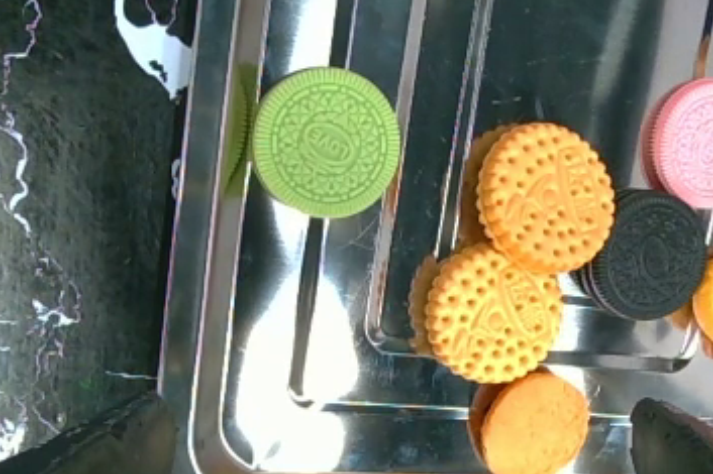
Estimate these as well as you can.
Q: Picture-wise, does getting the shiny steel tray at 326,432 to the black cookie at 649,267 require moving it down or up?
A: up
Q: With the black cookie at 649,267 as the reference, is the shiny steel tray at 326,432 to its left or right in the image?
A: left
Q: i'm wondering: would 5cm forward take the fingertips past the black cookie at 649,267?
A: no
